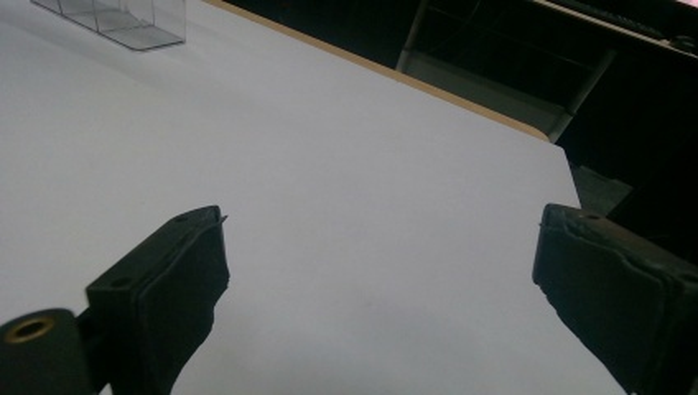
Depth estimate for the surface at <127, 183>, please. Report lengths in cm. About 18.7 centimetres.
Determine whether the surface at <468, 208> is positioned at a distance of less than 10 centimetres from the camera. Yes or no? No.
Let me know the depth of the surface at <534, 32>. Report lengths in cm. About 148.1 centimetres.
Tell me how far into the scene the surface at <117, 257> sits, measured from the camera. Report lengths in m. About 0.153 metres.
